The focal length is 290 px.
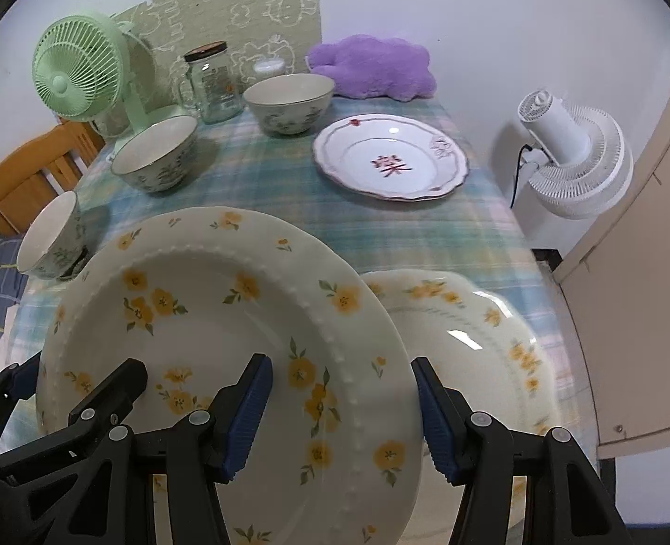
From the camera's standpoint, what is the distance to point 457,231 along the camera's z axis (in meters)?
0.276

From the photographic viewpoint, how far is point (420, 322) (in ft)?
0.686

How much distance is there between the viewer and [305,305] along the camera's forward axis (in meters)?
0.109

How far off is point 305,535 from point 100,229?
0.420 m

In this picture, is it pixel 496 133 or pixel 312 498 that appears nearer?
pixel 312 498

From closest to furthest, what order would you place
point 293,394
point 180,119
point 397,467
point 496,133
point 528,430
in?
point 397,467 → point 293,394 → point 528,430 → point 180,119 → point 496,133

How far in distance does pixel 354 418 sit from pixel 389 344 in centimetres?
3.0

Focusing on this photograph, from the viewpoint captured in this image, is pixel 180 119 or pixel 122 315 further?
pixel 180 119

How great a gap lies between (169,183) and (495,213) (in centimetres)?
38.8

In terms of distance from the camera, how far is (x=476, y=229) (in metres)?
0.277

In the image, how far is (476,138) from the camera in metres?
0.614

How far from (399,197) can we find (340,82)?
0.307 meters

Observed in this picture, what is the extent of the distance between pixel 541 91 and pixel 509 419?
22.79 inches

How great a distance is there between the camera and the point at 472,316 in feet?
0.656

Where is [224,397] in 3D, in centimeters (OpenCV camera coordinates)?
(-3.7, 4.0, 8.4)

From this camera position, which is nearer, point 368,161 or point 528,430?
point 528,430

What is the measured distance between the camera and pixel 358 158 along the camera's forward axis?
332mm

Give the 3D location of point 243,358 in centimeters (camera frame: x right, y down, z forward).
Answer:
(-4.3, 4.0, 12.6)

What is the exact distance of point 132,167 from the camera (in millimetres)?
298

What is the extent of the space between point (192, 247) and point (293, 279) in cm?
5.2

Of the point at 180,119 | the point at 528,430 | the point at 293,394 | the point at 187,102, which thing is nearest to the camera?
the point at 293,394

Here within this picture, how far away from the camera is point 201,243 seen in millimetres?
122

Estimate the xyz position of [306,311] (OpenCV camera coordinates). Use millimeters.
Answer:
(-11, 15, 109)
